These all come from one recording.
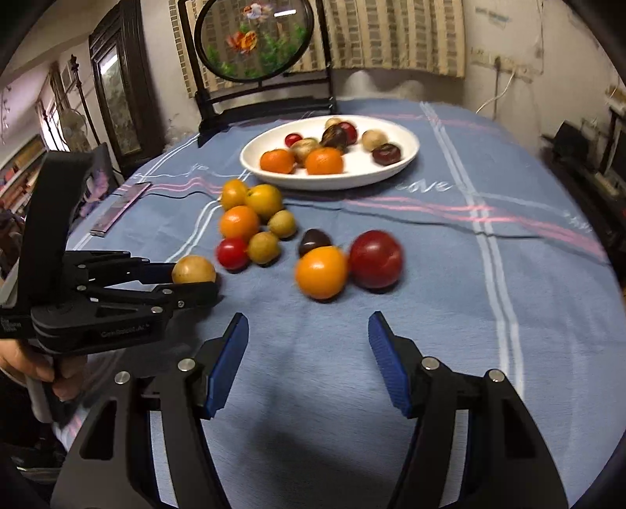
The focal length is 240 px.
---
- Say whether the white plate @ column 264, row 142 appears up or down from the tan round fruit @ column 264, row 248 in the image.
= up
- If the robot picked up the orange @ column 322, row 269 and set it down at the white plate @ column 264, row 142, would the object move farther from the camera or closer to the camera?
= farther
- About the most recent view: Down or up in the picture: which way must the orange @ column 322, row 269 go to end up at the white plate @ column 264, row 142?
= up
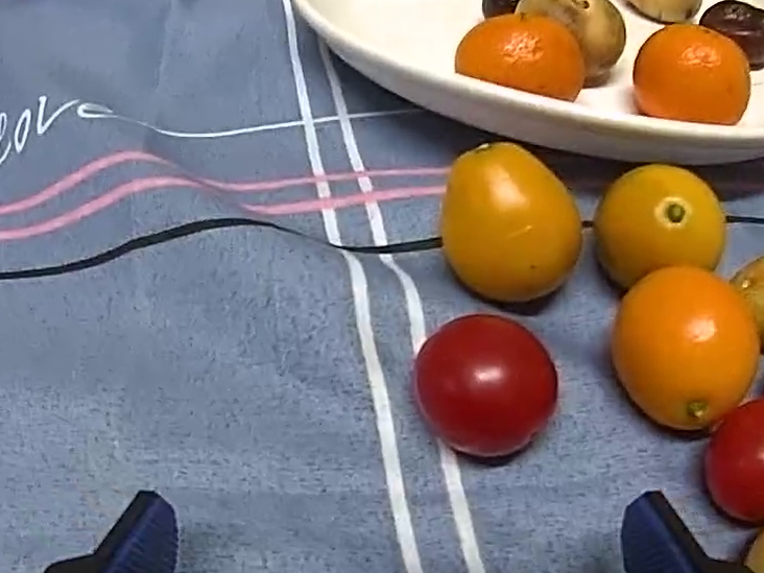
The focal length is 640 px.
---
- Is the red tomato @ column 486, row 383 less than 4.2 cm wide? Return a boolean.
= true
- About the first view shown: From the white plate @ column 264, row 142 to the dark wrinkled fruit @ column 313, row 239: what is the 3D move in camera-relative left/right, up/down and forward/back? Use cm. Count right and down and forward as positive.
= (+8.0, +17.8, -17.8)
